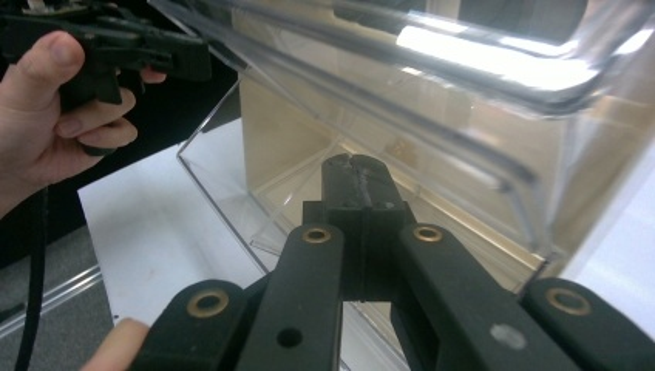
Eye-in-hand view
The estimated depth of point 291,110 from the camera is 33 cm.
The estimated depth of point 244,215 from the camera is 33 cm.
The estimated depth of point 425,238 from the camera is 7 cm.
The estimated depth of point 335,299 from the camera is 6 cm.
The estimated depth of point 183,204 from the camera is 35 cm.
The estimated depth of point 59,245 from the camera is 125 cm.
